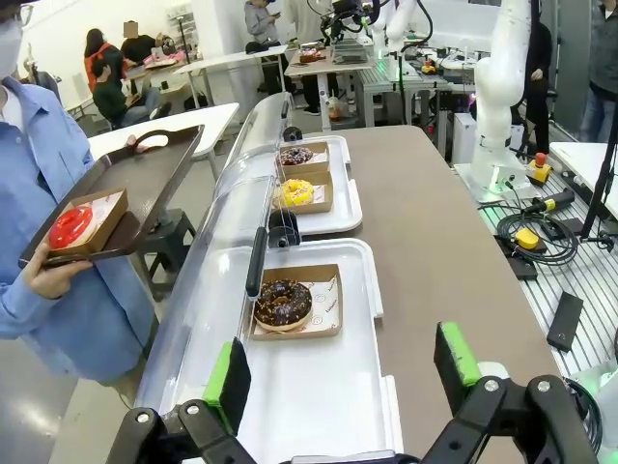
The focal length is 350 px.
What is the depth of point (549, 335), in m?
0.558
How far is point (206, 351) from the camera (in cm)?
48.3
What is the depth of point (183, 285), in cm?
54.8
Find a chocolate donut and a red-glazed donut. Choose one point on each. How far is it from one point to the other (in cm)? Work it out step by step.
Chocolate donut: at (284, 302), depth ≈ 51.8 cm
Red-glazed donut: at (71, 224), depth ≈ 44.2 cm
Offset across the image ≈ 33.9 cm
Depth offset = 51.8 − 44.2 = 7.6 cm
Distance = √(offset across the image² + depth offset²) = √(33.9² + 7.6²) = 34.7 cm
